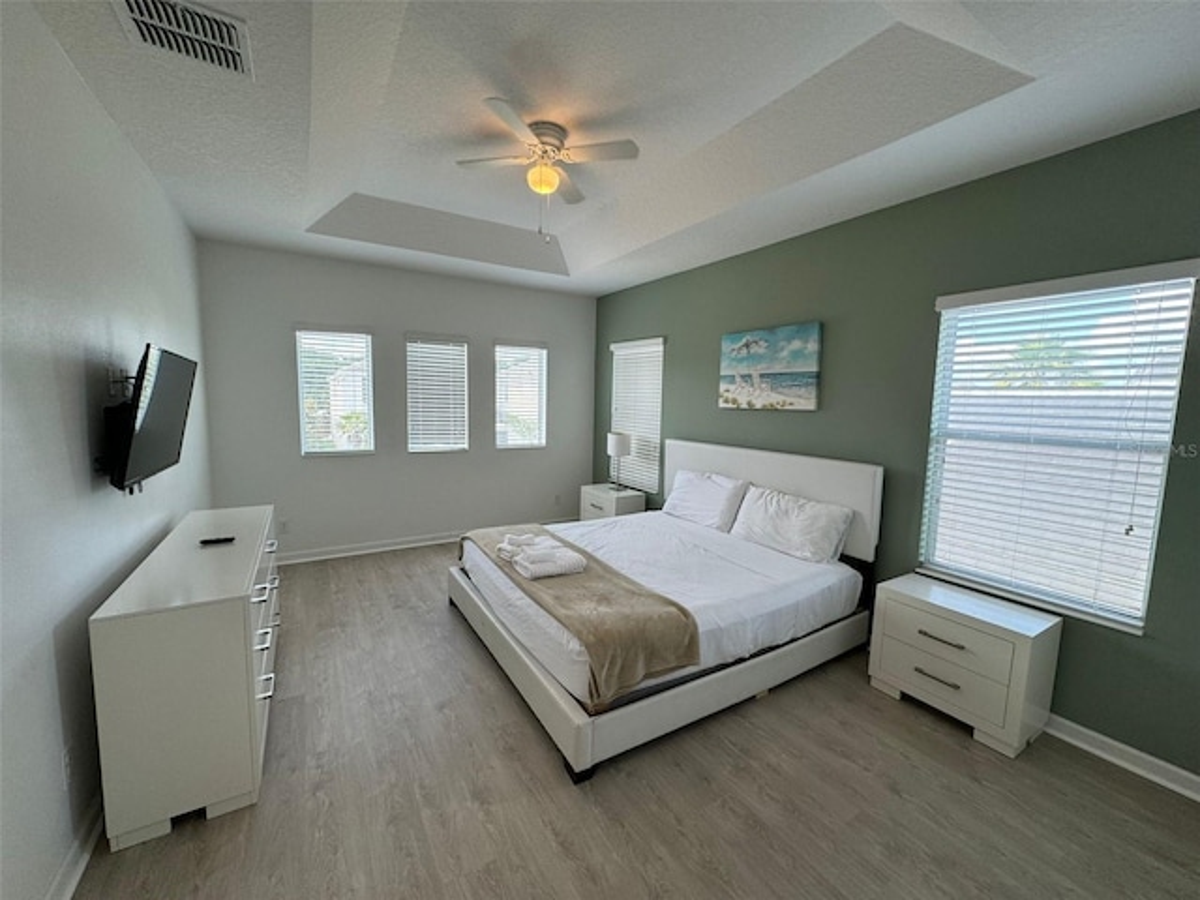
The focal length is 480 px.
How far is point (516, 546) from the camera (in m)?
3.08
